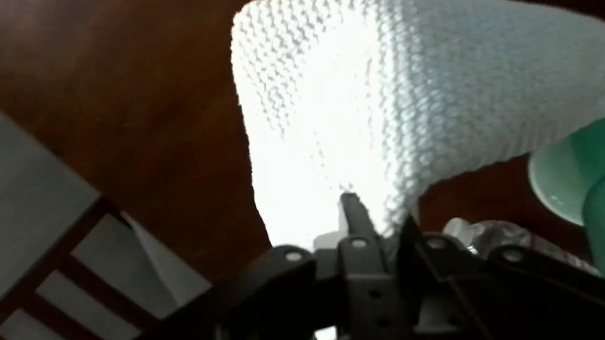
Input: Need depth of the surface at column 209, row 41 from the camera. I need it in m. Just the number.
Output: 0.410
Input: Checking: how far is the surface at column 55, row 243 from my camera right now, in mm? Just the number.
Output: 993
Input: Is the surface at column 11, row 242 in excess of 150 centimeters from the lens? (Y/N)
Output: N
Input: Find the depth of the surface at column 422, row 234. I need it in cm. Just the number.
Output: 13.7
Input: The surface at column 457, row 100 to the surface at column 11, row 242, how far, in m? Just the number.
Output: 1.053
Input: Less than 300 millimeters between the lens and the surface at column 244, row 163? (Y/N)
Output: N
